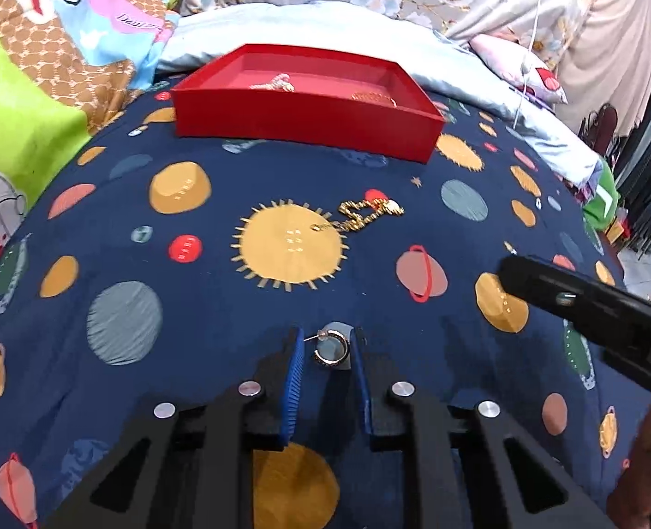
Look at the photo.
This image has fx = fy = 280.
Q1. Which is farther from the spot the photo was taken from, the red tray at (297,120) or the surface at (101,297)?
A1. red tray at (297,120)

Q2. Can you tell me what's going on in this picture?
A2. Black gripper jaws with blue pads are positioned around a hoop-shaped piece of jewelry on a navy patterned bedspread, with a gold-colored chain and an open box holding more jewelry farther back.

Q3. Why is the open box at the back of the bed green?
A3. The open box is actually red, not green.

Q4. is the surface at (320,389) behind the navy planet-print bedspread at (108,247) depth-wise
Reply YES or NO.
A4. NO.

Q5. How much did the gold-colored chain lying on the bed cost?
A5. The photo doesn't show what the chain cost, so I can't tell.

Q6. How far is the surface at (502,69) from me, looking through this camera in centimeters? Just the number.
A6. 73

